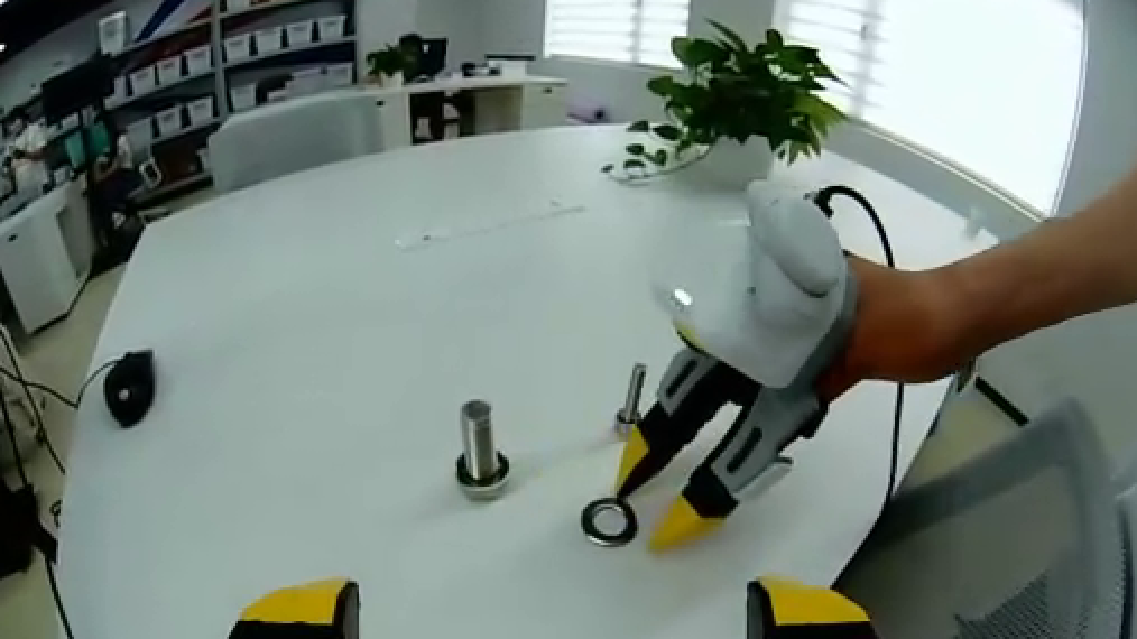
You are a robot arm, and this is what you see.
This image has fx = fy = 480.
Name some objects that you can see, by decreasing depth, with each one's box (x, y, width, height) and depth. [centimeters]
- white storage bin: [285, 20, 29, 27]; 292.3 cm
- white storage bin: [224, 34, 29, 29]; 268.3 cm
- green potted plant: [603, 22, 242, 164]; 75.3 cm

